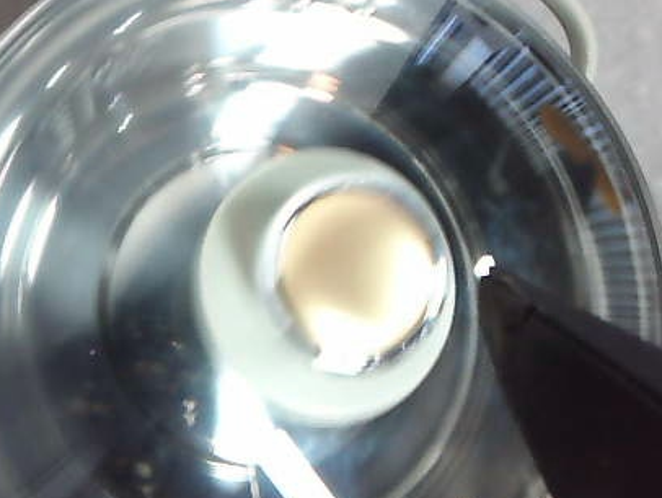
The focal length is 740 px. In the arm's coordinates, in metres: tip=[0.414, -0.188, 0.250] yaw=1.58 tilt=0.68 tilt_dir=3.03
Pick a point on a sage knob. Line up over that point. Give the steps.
Sage knob: pixel (331, 276)
Where the gripper would land: (208, 326)
Gap right in the picture ≈ 0.028 m
Gap up in the picture ≈ 0.009 m
Picture right, in the arm's axes = (cos(yaw), sin(yaw)) = (cos(1.58), sin(1.58)) = (-0.009, 1.000)
Picture up, in the arm's axes = (-sin(yaw), cos(yaw)) = (-1.000, -0.009)
Move = gap right · picture right + gap up · picture up = 0.028 · (-0.009, 1.000) + 0.009 · (-1.000, -0.009) = (-0.009, 0.028) m
Goal = tip + move = (0.414, -0.188) + (-0.009, 0.028) = (0.405, -0.160) m
Distance to move = √((-0.009)² + 0.028²) = 0.029 m
Lined up before the move (within 0.02 m)? 0.029 ≥ 0.02, so no
